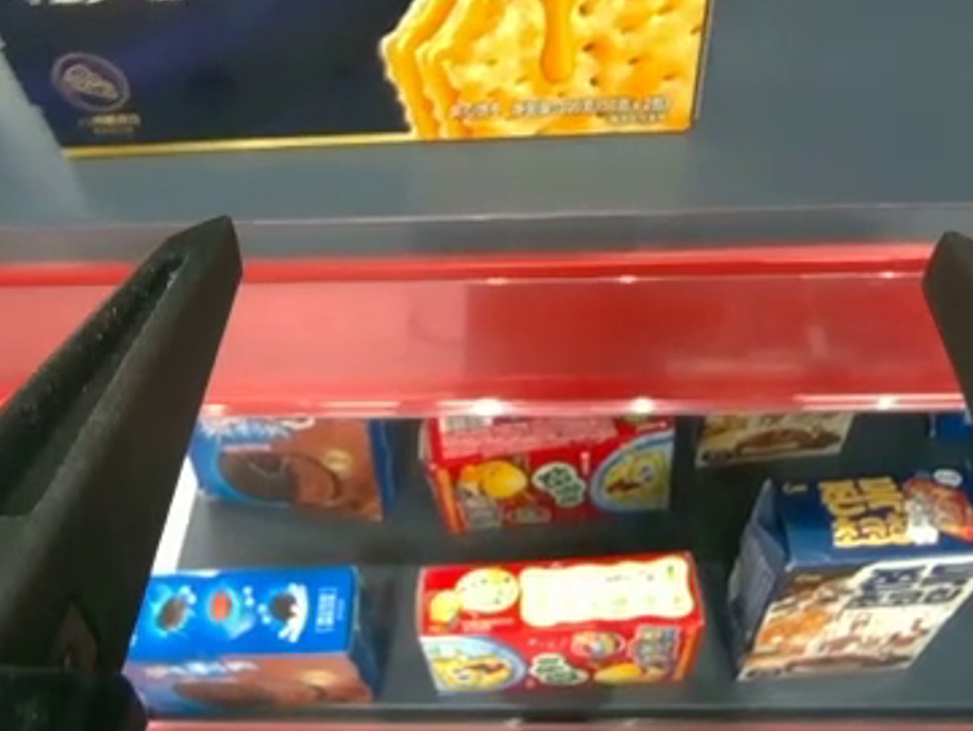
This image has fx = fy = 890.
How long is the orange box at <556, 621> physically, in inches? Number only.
5.7
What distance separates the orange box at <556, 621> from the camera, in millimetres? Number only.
453
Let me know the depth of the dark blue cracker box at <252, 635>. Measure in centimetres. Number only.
45.0
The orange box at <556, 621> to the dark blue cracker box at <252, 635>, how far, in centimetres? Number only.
15.6
